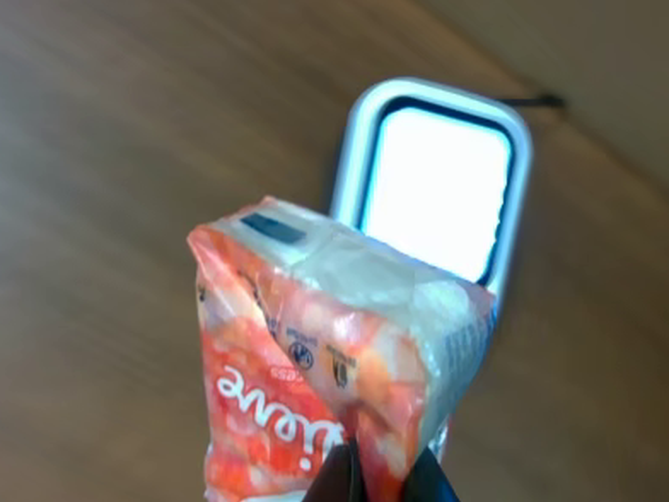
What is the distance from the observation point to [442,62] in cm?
35.7

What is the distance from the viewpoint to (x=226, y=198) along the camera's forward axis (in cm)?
30.0

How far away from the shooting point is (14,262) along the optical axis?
26.7 centimetres

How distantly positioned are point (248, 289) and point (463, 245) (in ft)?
0.571

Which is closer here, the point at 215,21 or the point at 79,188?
the point at 79,188

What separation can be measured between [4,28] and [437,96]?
0.710ft

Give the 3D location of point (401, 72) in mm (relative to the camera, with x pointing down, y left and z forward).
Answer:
(-111, -43, 348)

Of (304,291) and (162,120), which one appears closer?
(304,291)

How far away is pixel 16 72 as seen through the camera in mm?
286

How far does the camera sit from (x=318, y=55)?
1.094ft

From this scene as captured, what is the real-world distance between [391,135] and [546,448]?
21.4cm

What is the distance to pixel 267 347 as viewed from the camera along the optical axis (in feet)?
0.322

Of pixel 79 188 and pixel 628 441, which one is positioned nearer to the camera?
pixel 79 188

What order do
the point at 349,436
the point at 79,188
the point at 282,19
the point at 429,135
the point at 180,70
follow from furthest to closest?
the point at 282,19, the point at 180,70, the point at 79,188, the point at 429,135, the point at 349,436

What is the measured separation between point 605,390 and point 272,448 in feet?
1.001

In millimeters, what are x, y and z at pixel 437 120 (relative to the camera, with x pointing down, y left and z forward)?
(-58, -47, 246)

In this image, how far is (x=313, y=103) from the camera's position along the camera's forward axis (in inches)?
12.84

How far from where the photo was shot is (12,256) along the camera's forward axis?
26.8 cm

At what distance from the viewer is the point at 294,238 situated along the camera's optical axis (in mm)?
102

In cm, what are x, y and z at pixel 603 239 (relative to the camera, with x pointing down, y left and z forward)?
(-0.8, -18.4, 36.4)

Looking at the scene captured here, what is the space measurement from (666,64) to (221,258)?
12.54 inches

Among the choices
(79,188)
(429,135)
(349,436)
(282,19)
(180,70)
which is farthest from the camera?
(282,19)

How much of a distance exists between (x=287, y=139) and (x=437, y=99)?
0.102m
